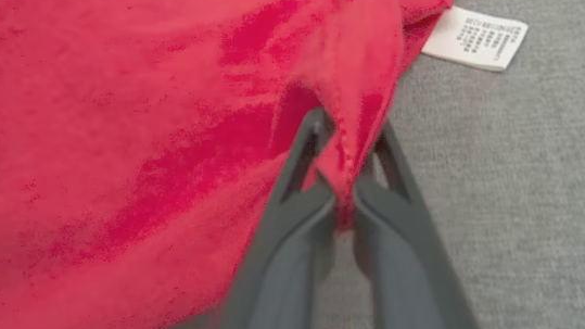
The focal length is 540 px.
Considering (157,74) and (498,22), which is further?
(498,22)

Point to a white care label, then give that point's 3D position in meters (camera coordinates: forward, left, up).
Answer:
[475, 37], at (0.188, -0.067, 0.046)

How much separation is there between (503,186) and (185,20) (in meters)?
0.104

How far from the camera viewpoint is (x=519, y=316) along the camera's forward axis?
13.5cm

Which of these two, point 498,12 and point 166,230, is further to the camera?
point 498,12

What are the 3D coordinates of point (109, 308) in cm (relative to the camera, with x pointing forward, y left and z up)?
(13.6, 4.3, -3.4)

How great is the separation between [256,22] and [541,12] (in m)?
0.113

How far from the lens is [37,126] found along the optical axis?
0.470ft

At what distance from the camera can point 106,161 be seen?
0.143 m

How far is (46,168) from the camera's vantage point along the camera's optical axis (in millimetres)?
142

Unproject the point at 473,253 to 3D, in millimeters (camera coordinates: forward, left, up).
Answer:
(146, -49, -24)

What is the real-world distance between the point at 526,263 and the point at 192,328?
0.091m

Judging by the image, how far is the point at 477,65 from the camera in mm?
181

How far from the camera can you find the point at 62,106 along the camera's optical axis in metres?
0.144

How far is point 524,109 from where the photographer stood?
16.8 cm

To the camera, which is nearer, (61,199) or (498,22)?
(61,199)

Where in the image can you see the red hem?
[353,123]

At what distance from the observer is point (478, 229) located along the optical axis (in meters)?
0.150
